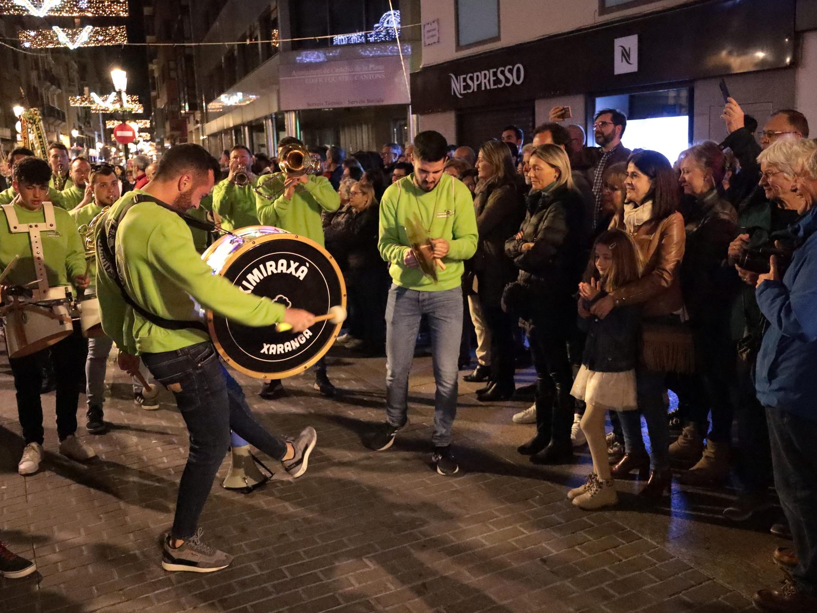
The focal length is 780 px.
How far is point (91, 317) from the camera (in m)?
5.617
